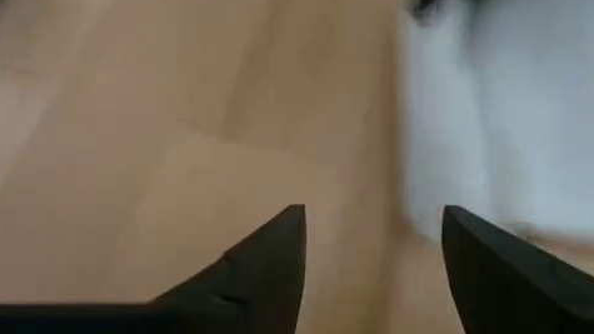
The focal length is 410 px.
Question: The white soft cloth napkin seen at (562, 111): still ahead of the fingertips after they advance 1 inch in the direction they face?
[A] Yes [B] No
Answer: [A] Yes

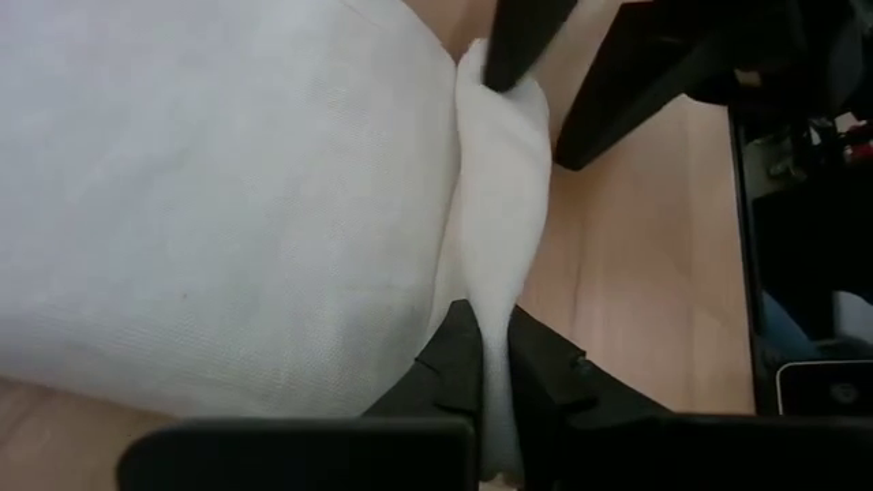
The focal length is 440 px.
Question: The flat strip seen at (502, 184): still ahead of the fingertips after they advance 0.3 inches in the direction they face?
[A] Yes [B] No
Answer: [A] Yes

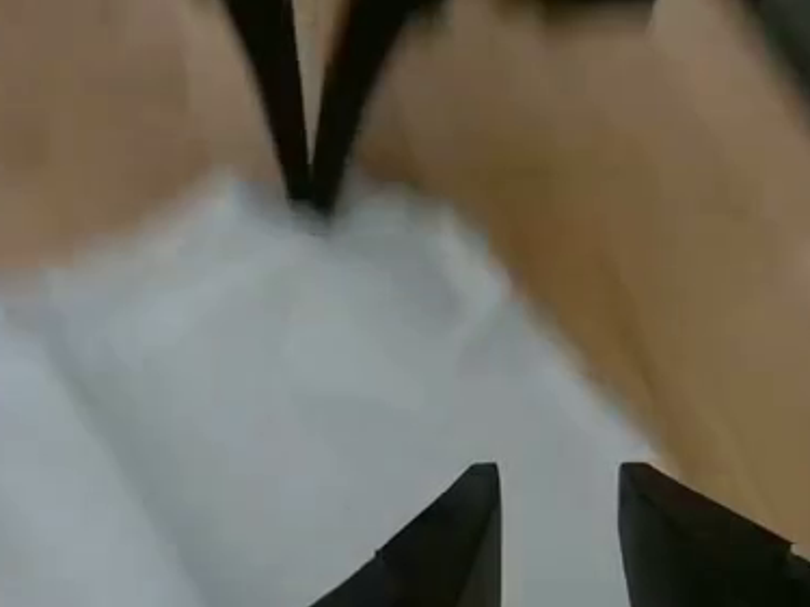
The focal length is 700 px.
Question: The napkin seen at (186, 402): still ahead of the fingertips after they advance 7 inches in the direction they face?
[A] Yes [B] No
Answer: [B] No

